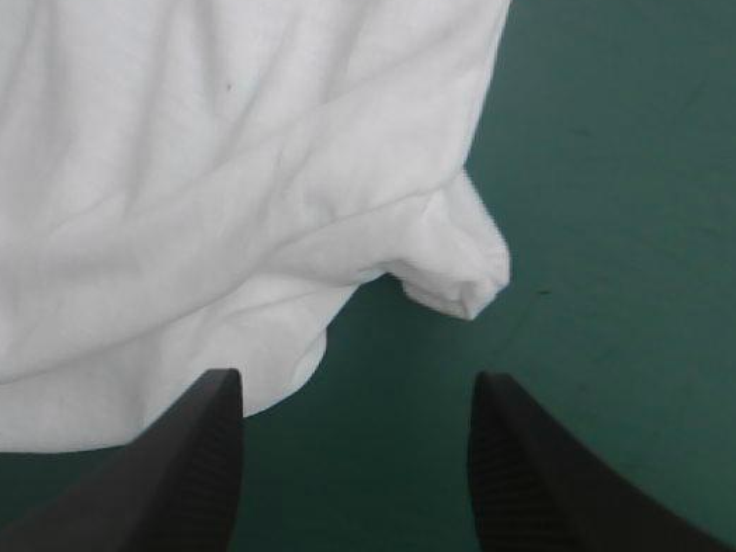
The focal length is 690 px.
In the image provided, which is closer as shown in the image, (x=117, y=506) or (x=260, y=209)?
(x=117, y=506)

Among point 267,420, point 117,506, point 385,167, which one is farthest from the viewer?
point 267,420

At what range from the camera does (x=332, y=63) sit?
0.734 feet

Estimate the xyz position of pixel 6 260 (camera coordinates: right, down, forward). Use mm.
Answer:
(-114, -5, 217)

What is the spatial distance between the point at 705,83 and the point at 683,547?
0.191 m

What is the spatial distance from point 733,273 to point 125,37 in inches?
8.44

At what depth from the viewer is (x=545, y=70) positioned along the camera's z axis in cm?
22.5

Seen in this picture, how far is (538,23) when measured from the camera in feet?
0.731

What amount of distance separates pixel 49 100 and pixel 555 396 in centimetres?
19.7

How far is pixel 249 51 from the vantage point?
0.223 m

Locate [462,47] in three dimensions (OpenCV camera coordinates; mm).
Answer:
(30, -72, 217)

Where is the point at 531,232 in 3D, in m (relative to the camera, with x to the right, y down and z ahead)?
(0.055, -0.015, 0.234)

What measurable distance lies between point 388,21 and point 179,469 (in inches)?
6.74

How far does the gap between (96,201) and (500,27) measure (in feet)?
0.466

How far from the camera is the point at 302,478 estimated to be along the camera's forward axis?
0.251 meters

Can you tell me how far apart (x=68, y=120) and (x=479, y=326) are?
154 millimetres

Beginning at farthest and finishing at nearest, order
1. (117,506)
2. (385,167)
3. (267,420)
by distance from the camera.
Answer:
1. (267,420)
2. (385,167)
3. (117,506)

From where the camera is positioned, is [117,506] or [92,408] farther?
[92,408]

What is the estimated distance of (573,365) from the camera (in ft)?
0.791

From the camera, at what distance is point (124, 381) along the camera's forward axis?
0.228 meters

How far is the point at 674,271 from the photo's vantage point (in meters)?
0.235

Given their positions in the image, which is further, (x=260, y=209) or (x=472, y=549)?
(x=472, y=549)

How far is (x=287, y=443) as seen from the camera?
249 mm
